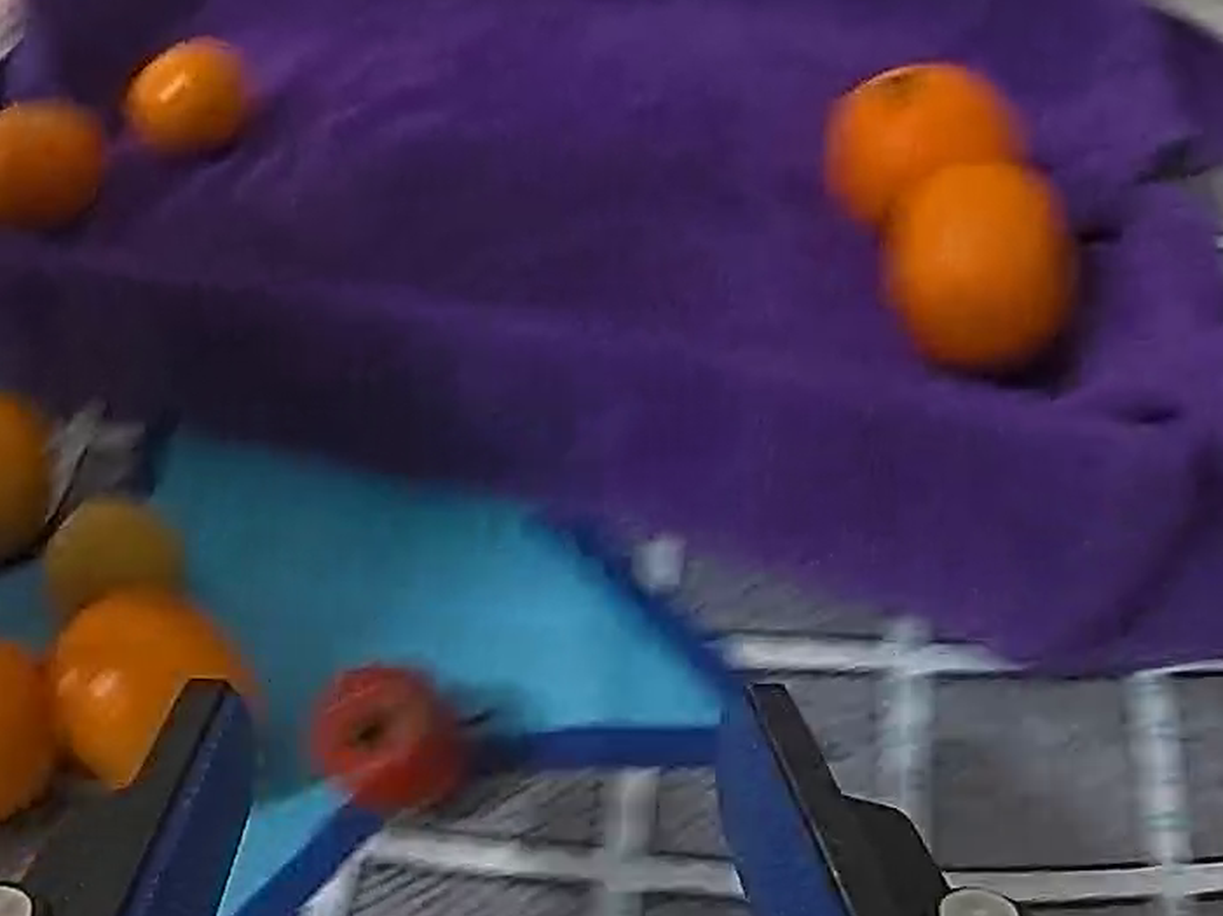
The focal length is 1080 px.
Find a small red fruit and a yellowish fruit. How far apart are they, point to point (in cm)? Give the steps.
Small red fruit: at (388, 733), depth ≈ 15.1 cm
Yellowish fruit: at (112, 555), depth ≈ 17.8 cm
Difference across the image ≈ 5.5 cm
Depth difference = 17.8 - 15.1 = 2.7 cm
Straight-line distance = √(difference across the image² + depth difference²) = √(5.5² + 2.7²) = 6.1 cm
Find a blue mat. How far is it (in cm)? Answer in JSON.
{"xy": [449, 625], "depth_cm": 18.2}
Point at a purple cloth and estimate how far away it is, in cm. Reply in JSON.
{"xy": [553, 259], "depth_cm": 23.9}
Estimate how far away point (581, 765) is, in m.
0.161
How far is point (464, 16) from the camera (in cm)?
33.1
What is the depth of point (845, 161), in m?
0.215
